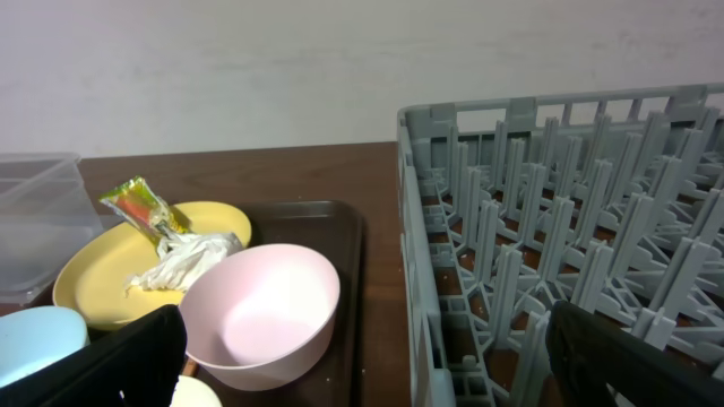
[request] how far r the fingers from the light-blue bowl located at (43, 331)
Use a full sentence.
[reply] The distance separating the light-blue bowl located at (43, 331) from the fingertips is 12.0 inches.
[request] gripper has to go left to reach the black tray located at (318, 225)?
[reply] yes
[request] how far in front of the tool tip is the black tray located at (318, 225), along the approach
Use a full sentence.
[reply] The black tray located at (318, 225) lies ahead of the gripper tips, along the gripper axis, by 11.7 inches.
